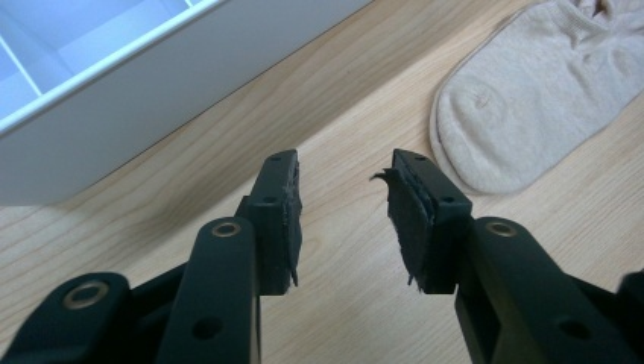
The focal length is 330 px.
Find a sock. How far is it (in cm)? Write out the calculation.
Pixel: (524, 97)
Edge pixels: (500, 29), (585, 138)
Size in pixels = √((585 − 500)² + (138 − 29)²) = 138 px
Actual size ≈ 8.4 cm
Distance from the camera = focal length × actual size ÷ size in pixels = 330 × 8.4 ÷ 138 = 20.1 cm
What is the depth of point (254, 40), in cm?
14.0
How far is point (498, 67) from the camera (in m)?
0.200
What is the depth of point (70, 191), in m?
0.154
